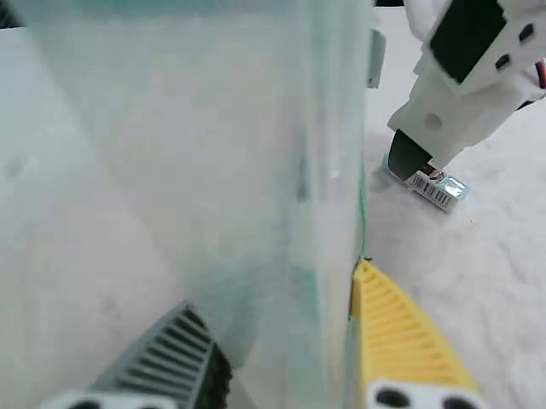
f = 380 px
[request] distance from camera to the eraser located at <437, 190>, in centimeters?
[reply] 26cm
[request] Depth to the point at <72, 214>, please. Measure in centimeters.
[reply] 25cm
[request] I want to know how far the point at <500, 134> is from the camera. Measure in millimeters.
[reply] 307mm
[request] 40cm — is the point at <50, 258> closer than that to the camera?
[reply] yep
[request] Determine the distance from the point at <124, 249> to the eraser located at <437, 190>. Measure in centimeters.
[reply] 21cm
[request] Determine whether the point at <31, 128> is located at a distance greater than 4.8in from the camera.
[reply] yep
